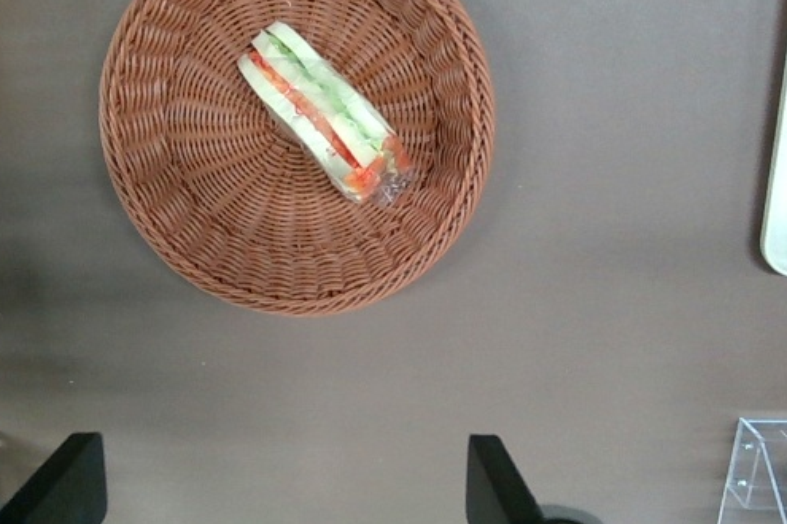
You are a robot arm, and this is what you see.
How far vertically does the sandwich sit from the gripper's forward line, in the gripper's own frame? In cm, please. Answer in a sentence.
Answer:
Move 9.6 cm up.
the depth at the basket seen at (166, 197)? In cm, please. Tell me briefly.
Answer:
Looks like 50.3 cm.
how much sideways and how much vertical for the gripper to target the basket
In cm, please. Answer in a sentence.
Answer:
Slide 12.5 cm to the left and 3.5 cm up.
I'd like the distance from the camera to the sandwich. In cm, please. Answer in a sentence.
Answer:
It's roughly 40.3 cm from the lens.
How far laterally do the gripper fingers have to travel to be aligned with the sandwich? In cm, please. Tell me briefly.
Answer:
Just about 0.6 cm to the right.
